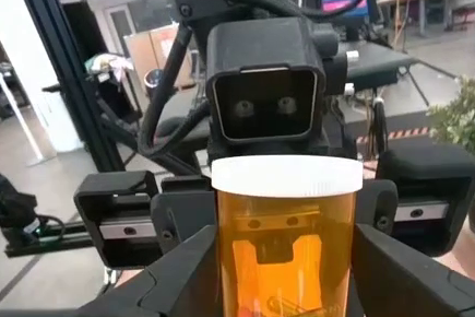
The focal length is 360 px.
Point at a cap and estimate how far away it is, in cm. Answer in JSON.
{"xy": [262, 176], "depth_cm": 9.1}
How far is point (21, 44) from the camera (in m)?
3.412
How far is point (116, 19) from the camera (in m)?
4.623
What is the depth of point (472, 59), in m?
4.153
